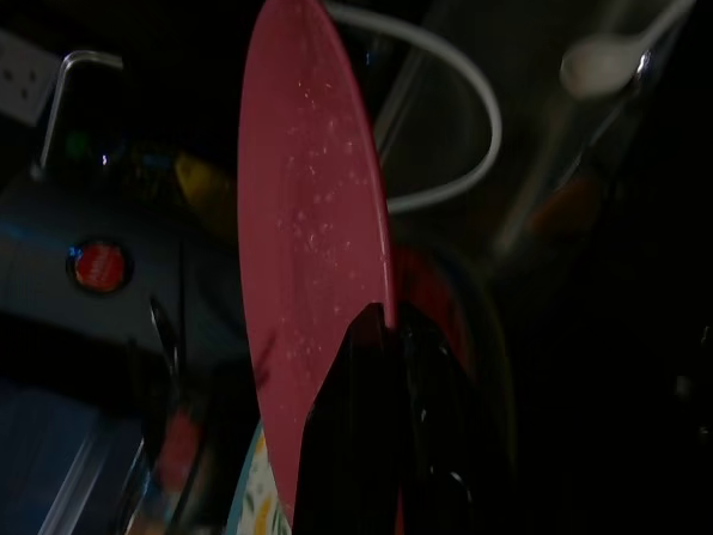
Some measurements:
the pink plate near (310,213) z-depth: 0.190 metres.
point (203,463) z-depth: 0.317 metres.
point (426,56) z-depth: 0.538 metres.
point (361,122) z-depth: 0.103 metres.
